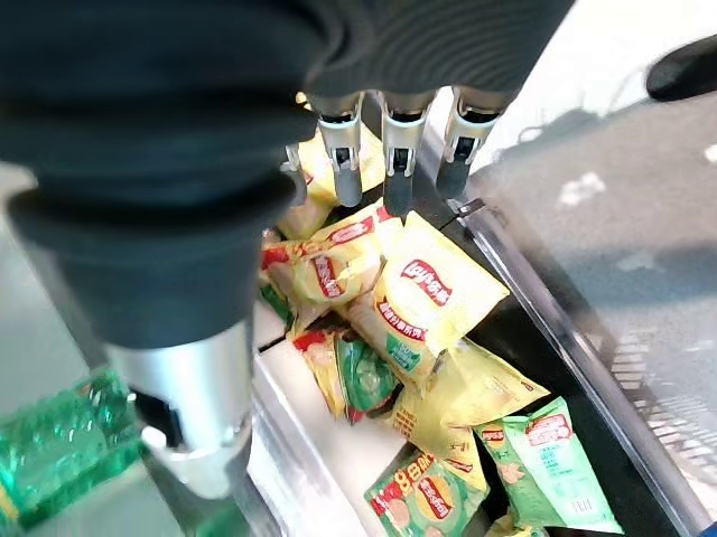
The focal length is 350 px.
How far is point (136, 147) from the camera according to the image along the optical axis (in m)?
0.045

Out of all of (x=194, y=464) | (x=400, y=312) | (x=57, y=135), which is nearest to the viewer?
(x=57, y=135)

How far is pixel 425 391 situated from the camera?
488 mm

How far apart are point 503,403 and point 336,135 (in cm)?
44.8

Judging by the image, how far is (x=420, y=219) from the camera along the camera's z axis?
1.588 feet

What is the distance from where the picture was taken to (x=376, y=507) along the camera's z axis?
0.498 m

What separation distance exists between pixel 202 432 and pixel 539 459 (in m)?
0.536

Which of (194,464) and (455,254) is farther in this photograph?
(455,254)

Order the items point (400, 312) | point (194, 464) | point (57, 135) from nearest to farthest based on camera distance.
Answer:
point (57, 135) → point (194, 464) → point (400, 312)

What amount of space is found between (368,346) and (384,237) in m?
0.153

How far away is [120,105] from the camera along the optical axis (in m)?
0.043

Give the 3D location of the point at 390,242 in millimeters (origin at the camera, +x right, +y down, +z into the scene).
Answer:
(66, -59, 479)

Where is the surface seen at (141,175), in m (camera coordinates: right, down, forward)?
(-0.027, -0.015, 0.047)

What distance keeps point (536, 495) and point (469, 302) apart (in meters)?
0.277

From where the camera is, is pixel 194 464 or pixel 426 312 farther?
pixel 426 312

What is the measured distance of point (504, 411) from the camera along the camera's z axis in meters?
0.474

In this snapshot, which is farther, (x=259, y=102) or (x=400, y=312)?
(x=400, y=312)

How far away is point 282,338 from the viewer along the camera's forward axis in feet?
1.710

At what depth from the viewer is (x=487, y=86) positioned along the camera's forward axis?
0.085 metres

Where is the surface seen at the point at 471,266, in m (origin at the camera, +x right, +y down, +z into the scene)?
(0.174, -0.025, 0.475)

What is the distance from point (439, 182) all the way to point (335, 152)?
5.2 centimetres

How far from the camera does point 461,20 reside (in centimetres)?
6.3

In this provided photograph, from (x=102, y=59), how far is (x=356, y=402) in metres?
0.503
